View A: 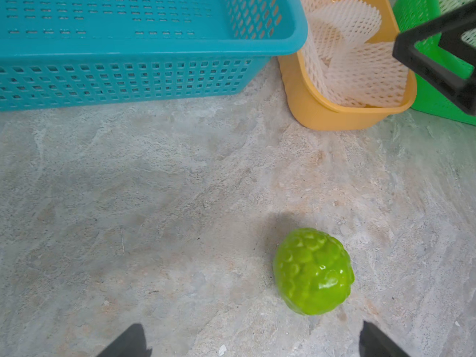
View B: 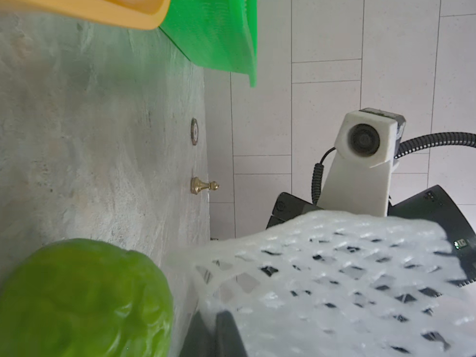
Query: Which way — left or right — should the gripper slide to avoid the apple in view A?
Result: left
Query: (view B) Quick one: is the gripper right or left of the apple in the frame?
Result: right
